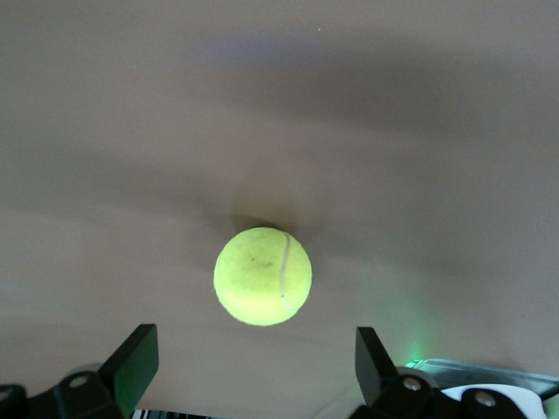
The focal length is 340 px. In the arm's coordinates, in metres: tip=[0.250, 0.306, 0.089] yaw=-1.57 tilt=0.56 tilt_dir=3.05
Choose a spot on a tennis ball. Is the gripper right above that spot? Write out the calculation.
Tennis ball: at (263, 272)
Where the gripper would land: (268, 247)
Offset right in the image: about -0.003 m
Offset up in the image: about -0.009 m
Image right, in the arm's axes = (cos(yaw), sin(yaw)) = (cos(-1.57), sin(-1.57)) = (0.001, -1.000)
Image up, in the arm's axes = (-sin(yaw), cos(yaw)) = (1.000, 0.001)
Move = offset right * image right + offset up * image up = -0.003 * (0.001, -1.000) + (-0.009) * (1.000, 0.001) = (-0.009, 0.003) m
Target = tip + move = (0.250, 0.306) + (-0.009, 0.003) = (0.241, 0.309) m
Length of the move = sqrt((-0.009)^2 + 0.003^2) = 0.009 m
Lined up (within 0.02 m)? 0.009 < 0.02, so yes
